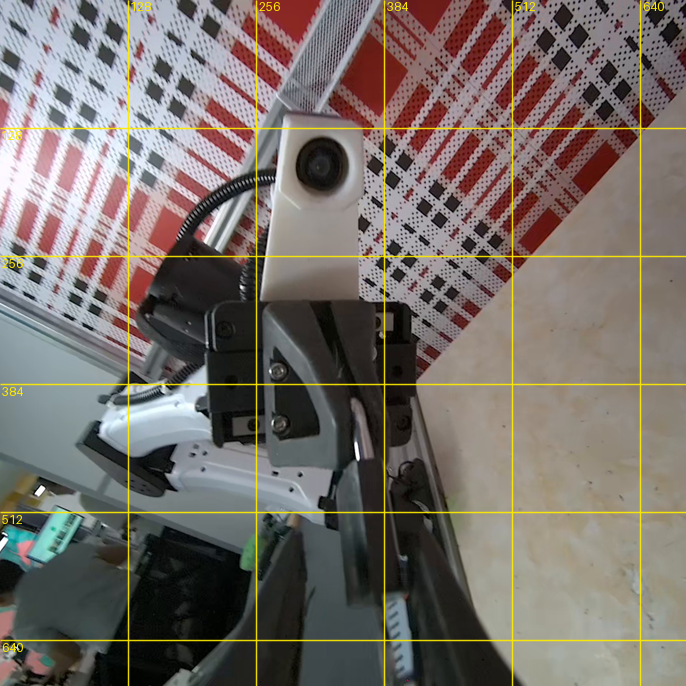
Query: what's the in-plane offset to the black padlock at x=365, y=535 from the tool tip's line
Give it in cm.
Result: Right by 0.4 cm, up by 0.8 cm.
